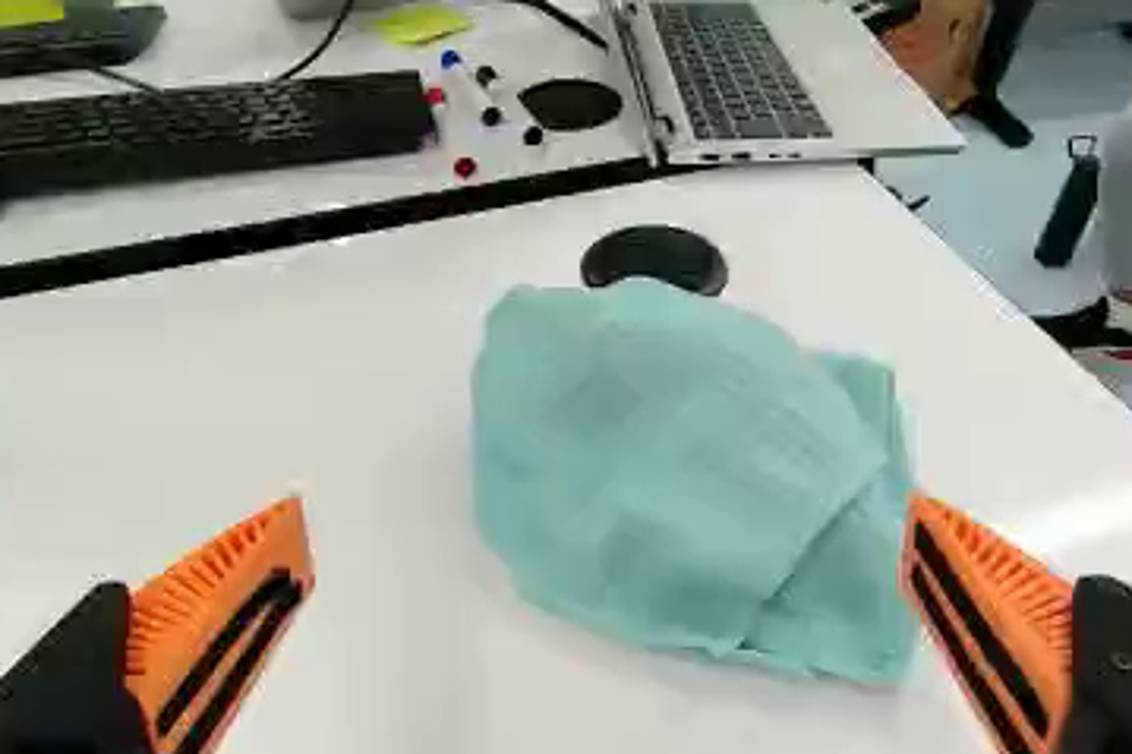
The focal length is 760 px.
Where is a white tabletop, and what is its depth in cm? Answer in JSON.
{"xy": [320, 736], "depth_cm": 27.1}
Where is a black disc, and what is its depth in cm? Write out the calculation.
Location: (654, 257)
Endpoints: (585, 254), (726, 262)
Apparent span = √((726 - 585)² + (262 - 254)²) = 141 px
True span ≈ 8.9 cm
Distance = focal length · true span / apparent span = 760 · 8.9 / 141 = 48.0 cm
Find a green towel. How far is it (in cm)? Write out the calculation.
Location: (679, 465)
Endpoints: (668, 651), (731, 306)
Apparent span = √((731 - 668)² + (651 - 306)²) = 351 px
True span ≈ 14.8 cm
Distance = focal length · true span / apparent span = 760 · 14.8 / 351 = 32.0 cm
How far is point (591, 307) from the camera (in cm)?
33.7
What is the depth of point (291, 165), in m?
0.55
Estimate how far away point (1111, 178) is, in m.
1.28
